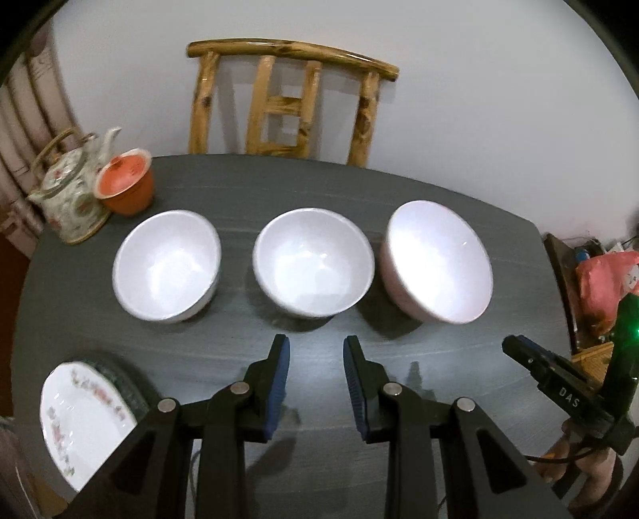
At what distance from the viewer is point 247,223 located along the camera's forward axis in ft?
0.97

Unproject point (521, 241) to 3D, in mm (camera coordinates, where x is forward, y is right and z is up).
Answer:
(425, 491, 80)

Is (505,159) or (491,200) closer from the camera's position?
(505,159)

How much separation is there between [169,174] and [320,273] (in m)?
0.28

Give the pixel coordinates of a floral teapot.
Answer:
(72, 196)

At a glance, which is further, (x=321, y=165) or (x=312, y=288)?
(x=321, y=165)

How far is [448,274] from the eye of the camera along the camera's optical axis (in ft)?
0.94

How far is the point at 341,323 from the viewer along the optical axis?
10.50 inches

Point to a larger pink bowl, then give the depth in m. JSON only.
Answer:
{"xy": [439, 268], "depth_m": 0.292}

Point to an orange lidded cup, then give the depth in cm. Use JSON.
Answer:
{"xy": [126, 186], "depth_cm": 21.1}

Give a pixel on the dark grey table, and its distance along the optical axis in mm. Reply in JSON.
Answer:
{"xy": [248, 192], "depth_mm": 318}

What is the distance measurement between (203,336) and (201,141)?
37.0 cm

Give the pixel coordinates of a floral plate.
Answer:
(86, 419)

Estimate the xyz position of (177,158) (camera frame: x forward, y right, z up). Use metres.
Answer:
(0.324, -0.227, 0.193)

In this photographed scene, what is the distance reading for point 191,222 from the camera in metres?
0.22

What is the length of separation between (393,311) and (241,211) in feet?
0.76

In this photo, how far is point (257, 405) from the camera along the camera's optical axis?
0.07m

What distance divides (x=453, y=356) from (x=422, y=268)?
12.7 cm

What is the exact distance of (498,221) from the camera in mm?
425

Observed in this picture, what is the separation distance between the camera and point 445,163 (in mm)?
521

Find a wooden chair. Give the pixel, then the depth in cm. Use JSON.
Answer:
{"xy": [288, 100], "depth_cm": 37.3}

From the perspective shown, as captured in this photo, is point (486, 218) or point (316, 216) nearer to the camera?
point (316, 216)

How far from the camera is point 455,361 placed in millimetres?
273
